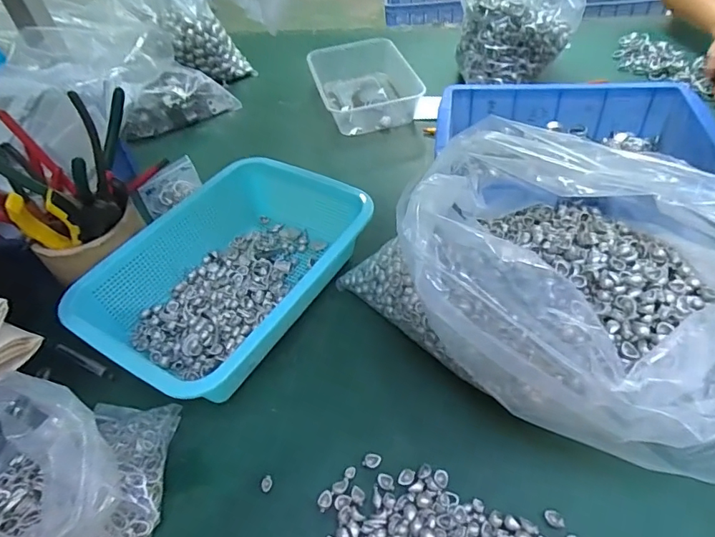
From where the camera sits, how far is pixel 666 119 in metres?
0.579

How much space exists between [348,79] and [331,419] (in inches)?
23.08

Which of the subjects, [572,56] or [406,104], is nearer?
[406,104]

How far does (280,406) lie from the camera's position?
0.425 metres

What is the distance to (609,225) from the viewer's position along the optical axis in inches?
16.00

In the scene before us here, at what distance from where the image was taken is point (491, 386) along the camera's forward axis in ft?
1.180

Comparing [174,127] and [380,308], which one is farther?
[174,127]

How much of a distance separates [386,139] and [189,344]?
39.4cm

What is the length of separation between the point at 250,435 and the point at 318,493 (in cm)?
7.6

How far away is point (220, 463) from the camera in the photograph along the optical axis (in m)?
0.397

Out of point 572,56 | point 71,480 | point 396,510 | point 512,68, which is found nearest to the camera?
point 71,480

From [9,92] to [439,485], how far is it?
55.9 centimetres

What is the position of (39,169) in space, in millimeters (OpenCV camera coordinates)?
(-304, -96, 466)

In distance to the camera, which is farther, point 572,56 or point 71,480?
point 572,56

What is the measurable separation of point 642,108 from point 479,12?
268 mm

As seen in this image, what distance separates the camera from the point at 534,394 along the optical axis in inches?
13.46

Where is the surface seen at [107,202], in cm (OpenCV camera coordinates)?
(-22.9, -6.1, 44.6)

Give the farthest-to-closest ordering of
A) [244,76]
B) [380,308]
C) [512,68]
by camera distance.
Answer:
[244,76]
[512,68]
[380,308]

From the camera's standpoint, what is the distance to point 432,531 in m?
0.342

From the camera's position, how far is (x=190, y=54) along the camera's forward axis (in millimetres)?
748

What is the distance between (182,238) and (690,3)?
82.6 centimetres

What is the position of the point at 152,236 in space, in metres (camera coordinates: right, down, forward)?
(-0.210, -0.033, 0.499)

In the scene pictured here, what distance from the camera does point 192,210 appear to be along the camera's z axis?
53.0 cm
